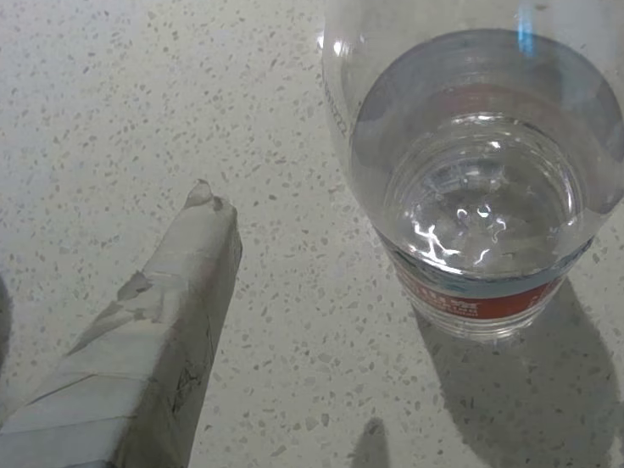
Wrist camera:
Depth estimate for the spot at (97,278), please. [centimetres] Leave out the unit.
27.4
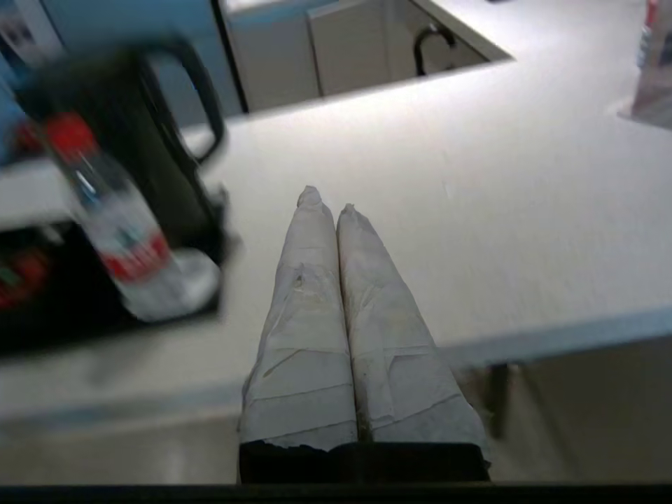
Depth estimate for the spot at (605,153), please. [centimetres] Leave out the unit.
56.8
